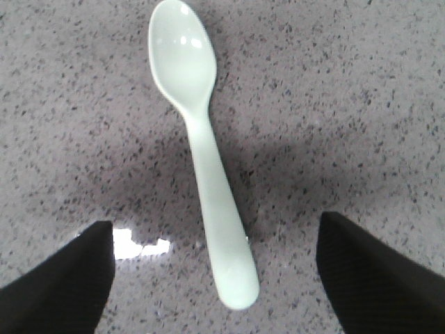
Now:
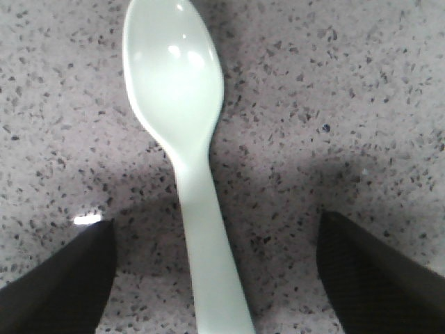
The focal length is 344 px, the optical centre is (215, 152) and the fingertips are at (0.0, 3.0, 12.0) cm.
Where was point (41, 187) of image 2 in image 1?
[93, 142]
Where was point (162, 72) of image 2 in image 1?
[175, 55]
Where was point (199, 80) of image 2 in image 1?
[200, 60]
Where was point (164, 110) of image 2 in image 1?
[177, 82]
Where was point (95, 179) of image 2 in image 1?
[130, 135]
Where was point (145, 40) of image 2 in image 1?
[163, 33]
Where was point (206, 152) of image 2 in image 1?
[207, 112]
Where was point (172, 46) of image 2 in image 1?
[181, 38]
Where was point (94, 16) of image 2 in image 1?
[126, 22]
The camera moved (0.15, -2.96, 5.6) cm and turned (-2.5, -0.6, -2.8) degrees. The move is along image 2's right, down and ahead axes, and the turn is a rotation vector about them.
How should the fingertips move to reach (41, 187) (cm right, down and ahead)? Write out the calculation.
Same point in image 1: (93, 142)
Lens distortion: small
With the camera's turn undone = (93, 142) rotated by (2.5, 0.6, 2.8) degrees = (98, 121)
Shift in y = 121 − 187 = -66 px
Pixels from centre = 121 − 152 = -31 px
Depth = (focal length × move down − pixels from centre × move ahead) / shift = (344 × (-2.96) − (-31) × 5.6) / (-66) = (-1018.24 − (-173.6)) / (-66) = -844.64 / (-66) = 12.8 cm
Right of the camera = (x − centre x) × depth / focal length = (41 − 215) × 12.8 / 344 = -6.5 cm
Down from the camera = (y − centre y) × depth / focal length = (187 − 152) × 12.8 / 344 = 1.3 cm
Offset = (right, down, depth) − fingertips = (-6.5, 1.3, 12.8) − (0.0, 3.0, 12.0) = (-6.5, -1.7, 0.8) cm
Between the fingers? no
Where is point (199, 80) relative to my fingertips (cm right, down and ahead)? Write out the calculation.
Same point in image 1: (200, 60)
Lens distortion: small
With the camera's turn undone = (200, 60) rotated by (2.5, 0.6, 2.8) degrees = (208, 43)
Shift in y = 43 − 80 = -37 px
Pixels from centre = 43 − 152 = -109 px
Depth = (focal length × move down − pixels from centre × move ahead) / shift = (344 × (-2.96) − (-109) × 5.6) / (-37) = (-1018.24 − (-610.4)) / (-37) = -407.84 / (-37) = 11.0 cm
Right of the camera = (x − centre x) × depth / focal length = (199 − 215) × 11.0 / 344 = -0.5 cm
Down from the camera = (y − centre y) × depth / focal length = (80 − 152) × 11.0 / 344 = -2.3 cm
Offset = (right, down, depth) − fingertips = (-0.5, -2.3, 11.0) − (0.0, 3.0, 12.0) = (-0.5, -5.3, -1.0) cm
Between the fingers? no
